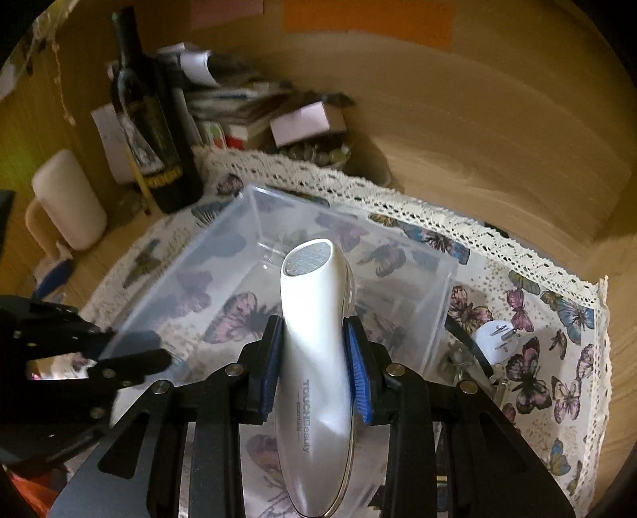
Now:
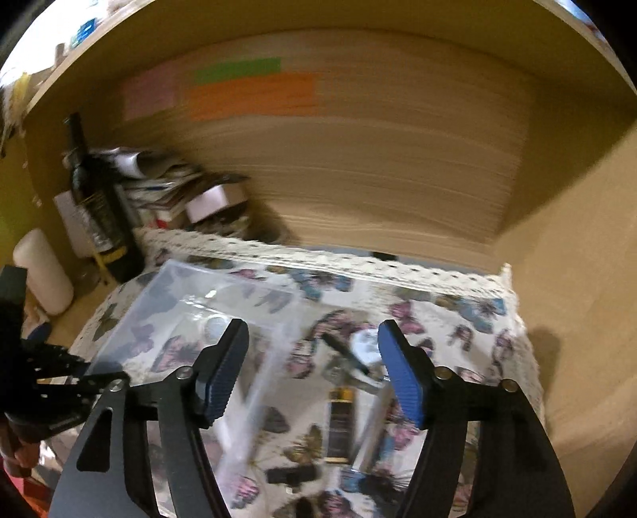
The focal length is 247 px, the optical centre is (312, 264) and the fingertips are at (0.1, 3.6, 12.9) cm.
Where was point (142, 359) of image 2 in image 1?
[191, 321]
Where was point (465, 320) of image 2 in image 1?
[562, 324]
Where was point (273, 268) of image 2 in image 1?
[380, 218]
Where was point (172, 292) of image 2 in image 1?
[241, 230]
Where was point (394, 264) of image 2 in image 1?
[512, 243]
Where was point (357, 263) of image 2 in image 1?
[477, 232]
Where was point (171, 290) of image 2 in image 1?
[240, 226]
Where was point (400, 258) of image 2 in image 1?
[511, 237]
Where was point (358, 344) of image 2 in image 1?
[483, 336]
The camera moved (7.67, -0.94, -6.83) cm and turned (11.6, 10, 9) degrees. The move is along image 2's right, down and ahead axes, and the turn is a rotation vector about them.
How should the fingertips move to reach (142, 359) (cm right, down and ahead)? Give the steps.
Same point in image 1: (191, 321)
Lens distortion: too large to triangulate
Depth by eye: about 22.3 cm
Right of the camera: about -20.0 cm
Down from the camera: about 11.1 cm
Offset = (right, down, depth) - fingertips = (-20.0, 11.1, 22.3) - (0.1, 3.6, 12.9) = (-20.1, 7.5, 9.4) cm
Would closing now pinch that exact spot? no
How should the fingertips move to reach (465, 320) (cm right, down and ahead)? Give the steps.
Same point in image 1: (562, 324)
Lens distortion: too large to triangulate
Depth by eye: about 27.2 cm
Right of the camera: about 20.1 cm
Down from the camera: about 7.3 cm
Offset = (right, down, depth) - fingertips = (20.1, 7.3, 27.2) - (0.1, 3.6, 12.9) = (20.0, 3.7, 14.3) cm
Would closing now pinch that exact spot? no
